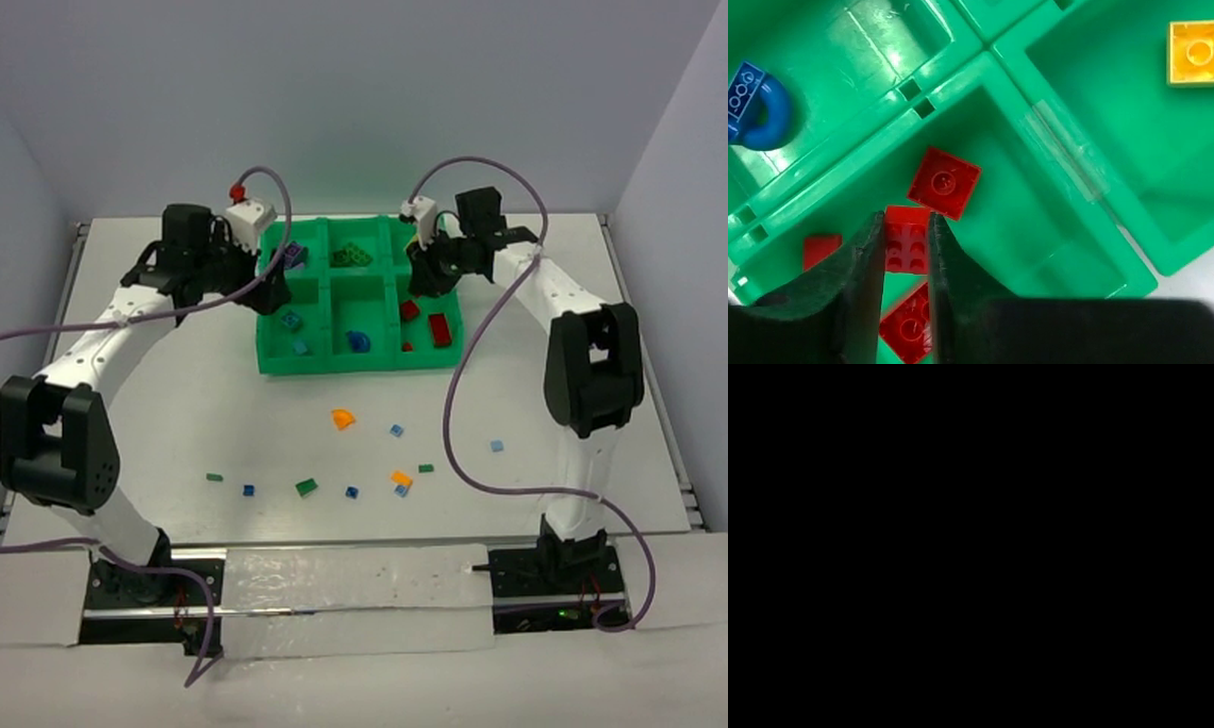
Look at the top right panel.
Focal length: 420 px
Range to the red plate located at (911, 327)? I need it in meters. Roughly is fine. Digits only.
0.23
